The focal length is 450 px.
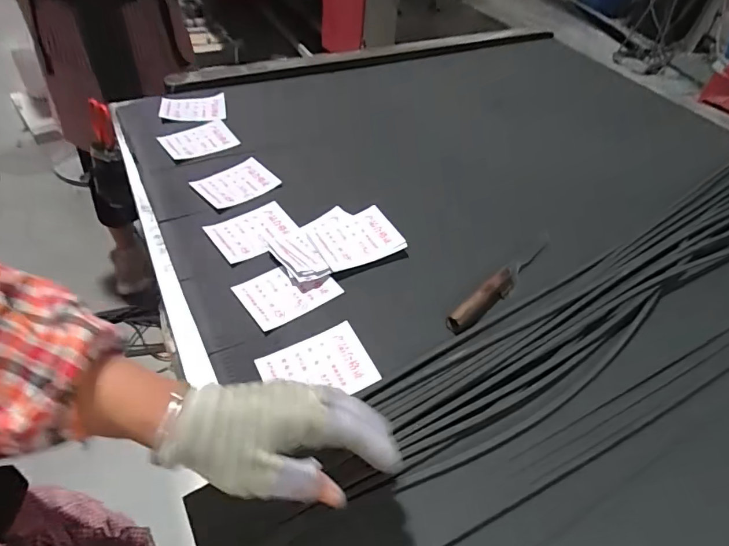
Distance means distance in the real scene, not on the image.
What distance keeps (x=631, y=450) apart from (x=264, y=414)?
349 mm

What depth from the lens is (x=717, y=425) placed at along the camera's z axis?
443 mm

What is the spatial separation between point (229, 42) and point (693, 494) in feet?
7.189

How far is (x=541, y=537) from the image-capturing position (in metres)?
0.361

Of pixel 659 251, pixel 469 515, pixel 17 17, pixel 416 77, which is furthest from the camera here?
pixel 17 17

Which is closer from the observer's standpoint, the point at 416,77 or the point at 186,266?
the point at 186,266

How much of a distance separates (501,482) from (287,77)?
2.256 ft

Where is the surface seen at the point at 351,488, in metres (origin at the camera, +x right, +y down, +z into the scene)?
(-0.011, 0.177, 0.369)

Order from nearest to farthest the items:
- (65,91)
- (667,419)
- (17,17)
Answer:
1. (667,419)
2. (65,91)
3. (17,17)

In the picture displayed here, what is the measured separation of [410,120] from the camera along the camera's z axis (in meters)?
1.024

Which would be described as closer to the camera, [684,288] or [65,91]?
[684,288]

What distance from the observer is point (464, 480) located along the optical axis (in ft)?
1.253

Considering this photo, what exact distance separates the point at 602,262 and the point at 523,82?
0.624 m

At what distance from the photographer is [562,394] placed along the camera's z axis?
1.458 feet

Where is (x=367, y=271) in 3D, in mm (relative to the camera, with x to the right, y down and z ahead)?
(4, -2, 535)

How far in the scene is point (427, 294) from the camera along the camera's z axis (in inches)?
21.89

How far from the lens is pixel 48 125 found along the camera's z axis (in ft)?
5.941

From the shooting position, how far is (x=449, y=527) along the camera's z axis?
35.9cm

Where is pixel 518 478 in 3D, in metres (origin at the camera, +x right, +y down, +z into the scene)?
(0.134, 0.179, 0.389)

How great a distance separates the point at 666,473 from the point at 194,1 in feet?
7.439

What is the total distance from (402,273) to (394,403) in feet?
0.593

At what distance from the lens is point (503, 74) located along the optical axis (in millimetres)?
1045
